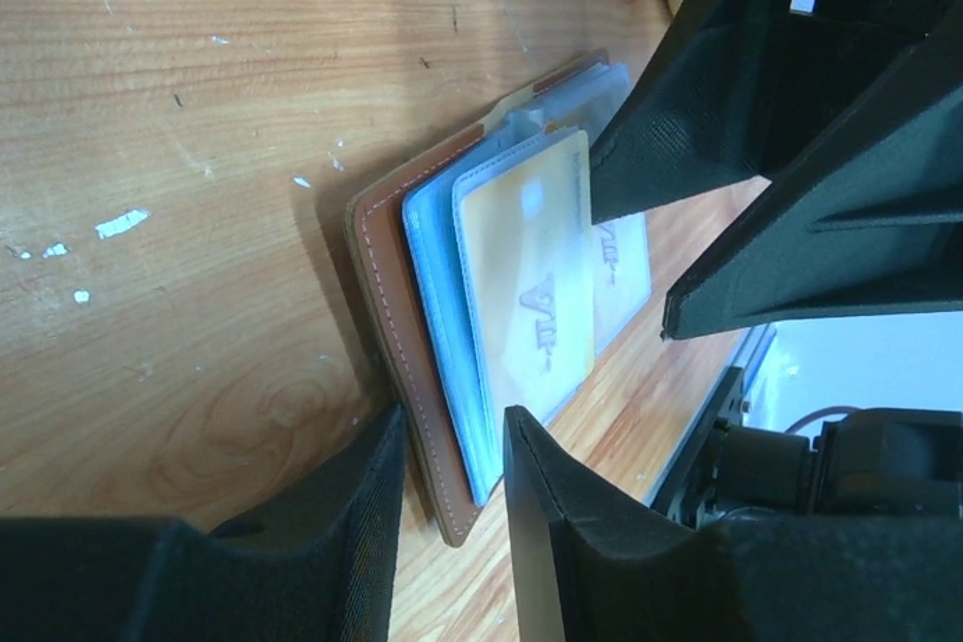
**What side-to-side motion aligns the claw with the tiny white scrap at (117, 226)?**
55 mm to the left, roughly.

